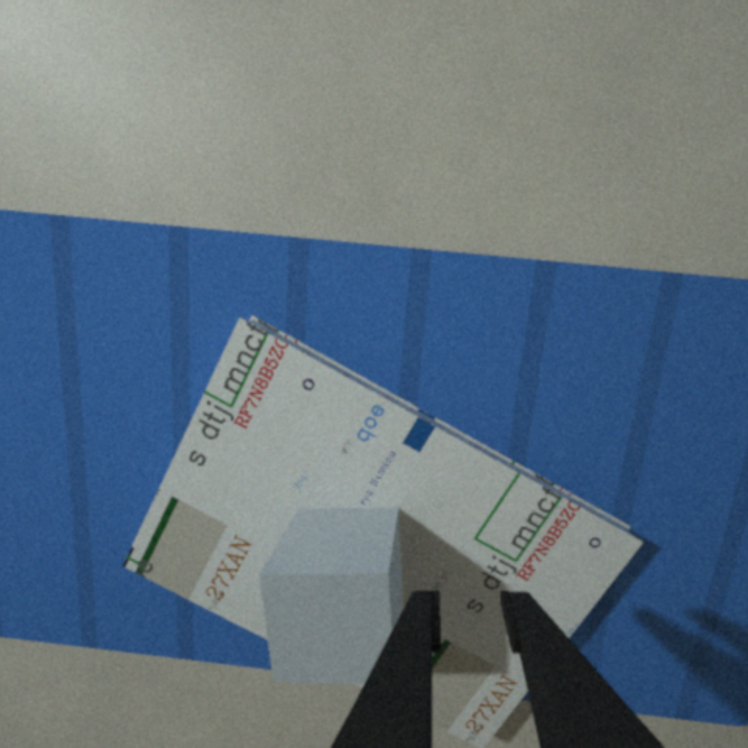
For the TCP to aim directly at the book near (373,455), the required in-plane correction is 4.1 cm to the left and 1.6 cm up.
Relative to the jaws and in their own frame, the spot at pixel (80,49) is 17.4 cm to the left, 20.6 cm up and 8.8 cm forward.
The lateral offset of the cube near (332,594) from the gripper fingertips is 5.1 cm to the left.
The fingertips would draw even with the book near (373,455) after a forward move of 8.4 cm.
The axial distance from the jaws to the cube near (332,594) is 3.6 cm.
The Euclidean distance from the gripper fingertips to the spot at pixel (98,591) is 24.6 cm.
